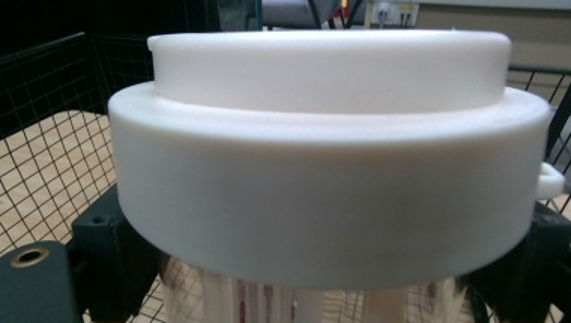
### Give me the depth of the spot at pixel (212,3).
1.27m

### From the camera's point of view, is the spot at pixel (444,23) or the spot at pixel (45,11) farther away?
The spot at pixel (444,23)

### Which is nearer to the camera, would you say: the spot at pixel (57,35) or the spot at pixel (383,6)?
The spot at pixel (57,35)

### Is the gap between the camera and the spot at pixel (517,18) smaller than 2.3m? (Y/N)
Y

### Estimate the distance from the camera to the spot at pixel (51,226).
0.31m

### how far between the spot at pixel (517,18) and the spot at pixel (444,23)
0.24m

